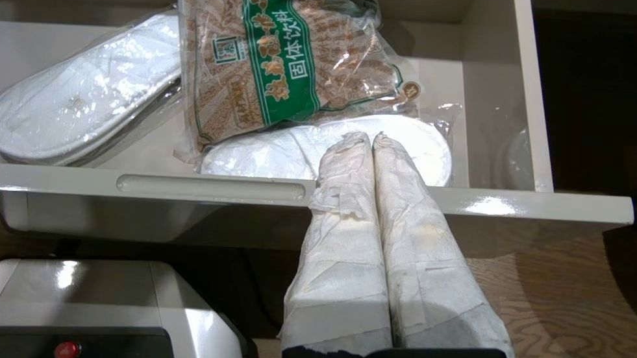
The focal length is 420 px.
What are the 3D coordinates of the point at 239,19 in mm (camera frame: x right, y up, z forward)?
(-78, 160, 417)

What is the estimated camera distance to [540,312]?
33.39 inches

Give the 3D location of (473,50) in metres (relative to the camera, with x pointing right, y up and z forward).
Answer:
(0.182, 0.151, 0.480)

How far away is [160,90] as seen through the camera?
19.01 inches

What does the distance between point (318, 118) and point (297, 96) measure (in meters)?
0.04

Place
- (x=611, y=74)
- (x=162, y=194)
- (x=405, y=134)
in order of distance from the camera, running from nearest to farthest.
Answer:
(x=162, y=194) → (x=405, y=134) → (x=611, y=74)

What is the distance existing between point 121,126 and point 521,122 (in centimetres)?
41.5

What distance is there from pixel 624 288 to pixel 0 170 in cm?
110.2

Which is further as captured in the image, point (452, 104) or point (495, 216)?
point (452, 104)

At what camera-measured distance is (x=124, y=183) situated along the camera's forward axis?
0.26 meters

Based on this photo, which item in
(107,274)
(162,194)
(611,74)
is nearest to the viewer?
(162,194)

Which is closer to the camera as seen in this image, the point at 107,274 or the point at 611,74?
the point at 107,274

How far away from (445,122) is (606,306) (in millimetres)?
699

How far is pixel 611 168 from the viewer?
0.93m

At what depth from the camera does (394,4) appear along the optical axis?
0.51 meters

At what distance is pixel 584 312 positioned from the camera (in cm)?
86.5

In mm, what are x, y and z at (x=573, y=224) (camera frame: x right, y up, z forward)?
(164, -29, 259)

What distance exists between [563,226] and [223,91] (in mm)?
333

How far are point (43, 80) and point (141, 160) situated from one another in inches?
5.32

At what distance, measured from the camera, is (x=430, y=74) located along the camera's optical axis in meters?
0.52

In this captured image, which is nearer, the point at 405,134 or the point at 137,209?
the point at 137,209

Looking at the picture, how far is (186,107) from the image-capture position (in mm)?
461

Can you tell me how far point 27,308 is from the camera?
0.58m
